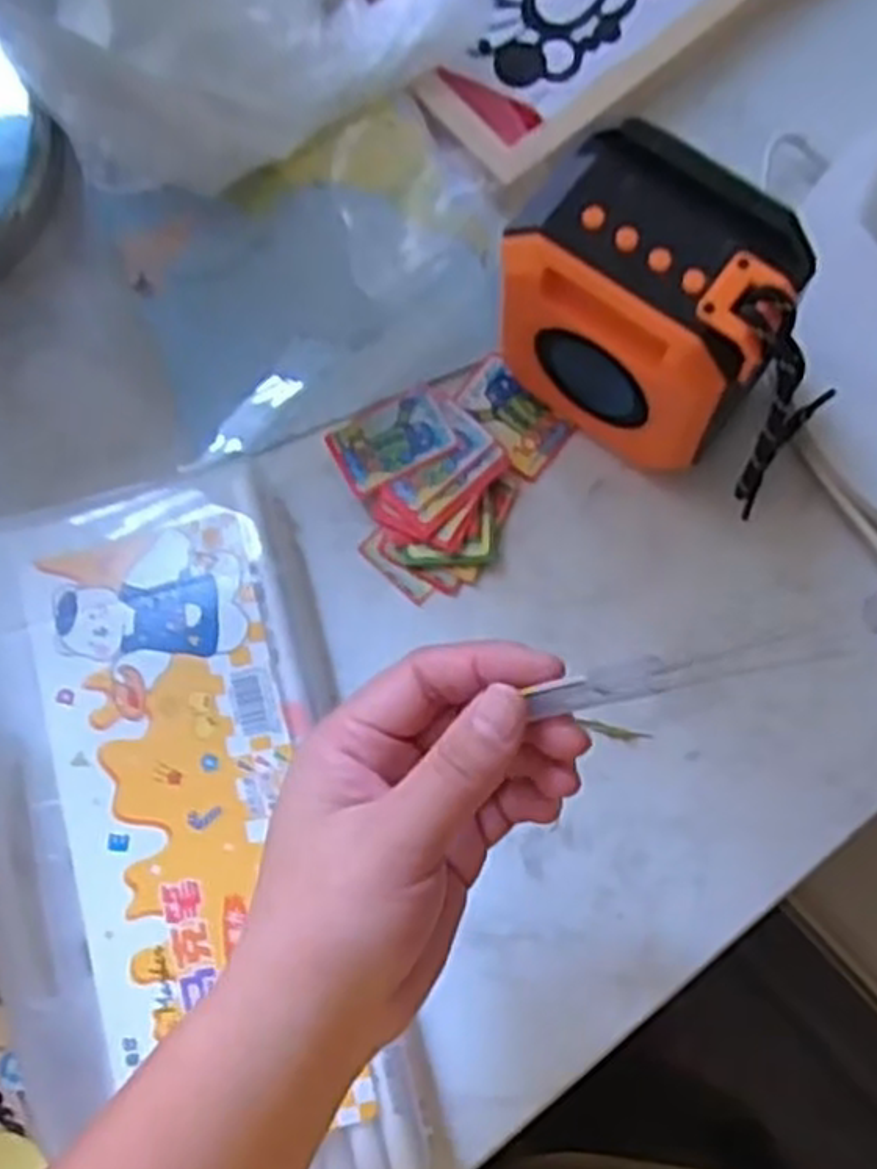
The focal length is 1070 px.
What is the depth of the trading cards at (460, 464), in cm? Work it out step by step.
Edge pixels: (367, 516), (569, 431)
Physical span ≈ 9.2 cm
Span in the image = √((569 - 367)² + (516 - 431)²) = 219 px
Distance = focal length · physical span / span in the image = 1070 · 9.2 / 219 = 44.9 cm
